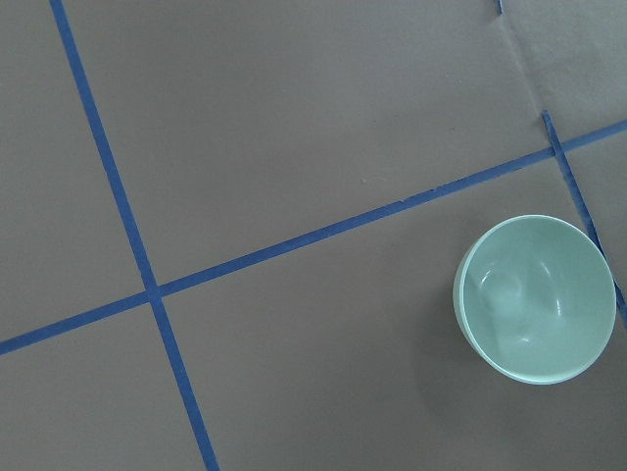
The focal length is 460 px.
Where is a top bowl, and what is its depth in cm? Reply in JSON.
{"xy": [534, 294], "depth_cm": 41.4}
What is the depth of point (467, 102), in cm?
44.1
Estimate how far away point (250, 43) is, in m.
0.423
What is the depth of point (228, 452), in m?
0.380
